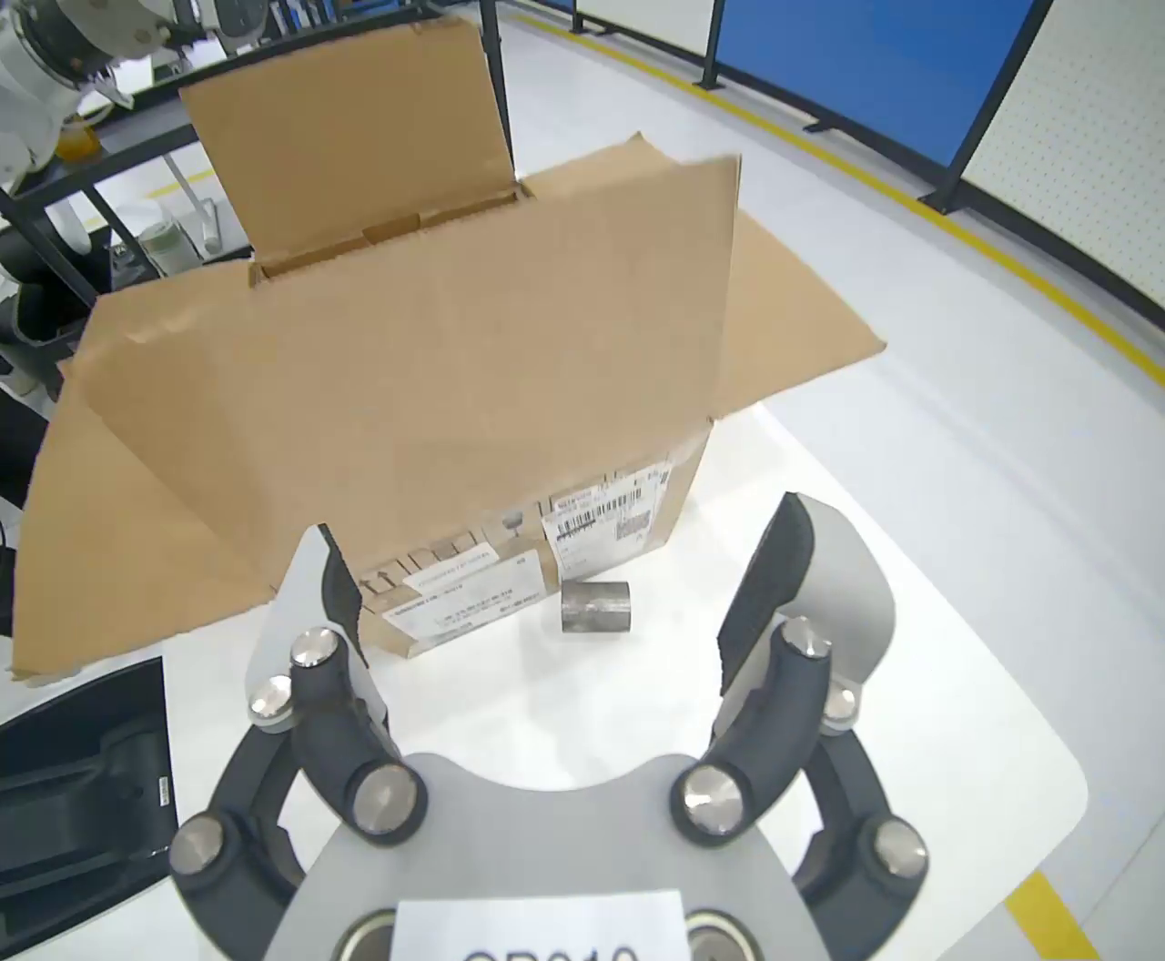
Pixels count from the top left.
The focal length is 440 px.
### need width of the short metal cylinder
1.9 inches

